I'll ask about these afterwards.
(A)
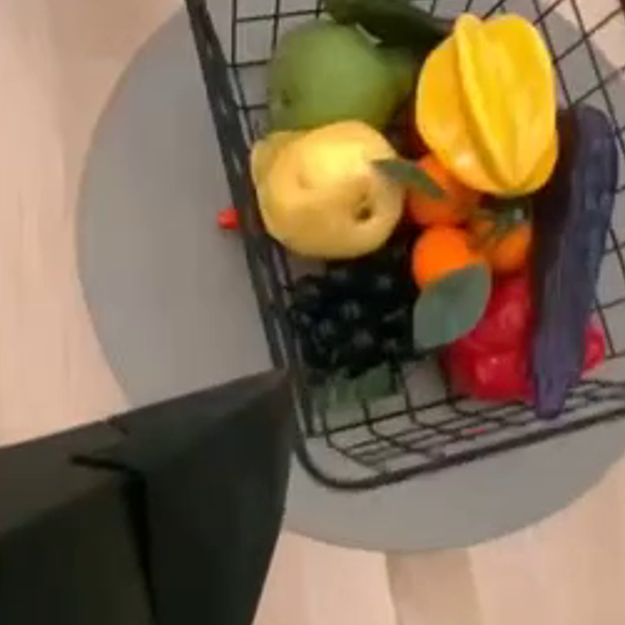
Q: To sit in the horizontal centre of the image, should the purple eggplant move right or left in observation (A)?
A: left
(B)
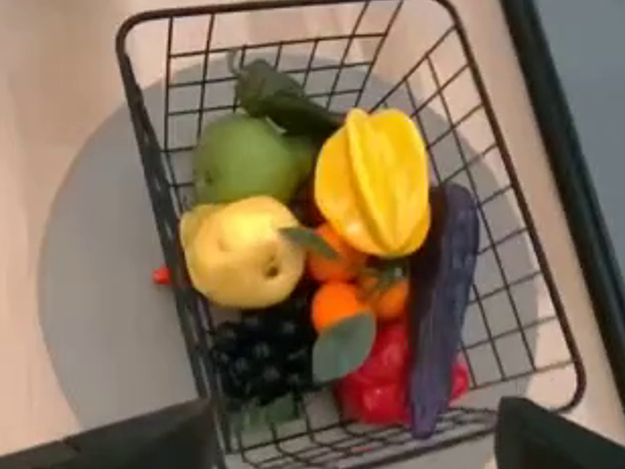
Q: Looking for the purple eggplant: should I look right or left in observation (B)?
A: right
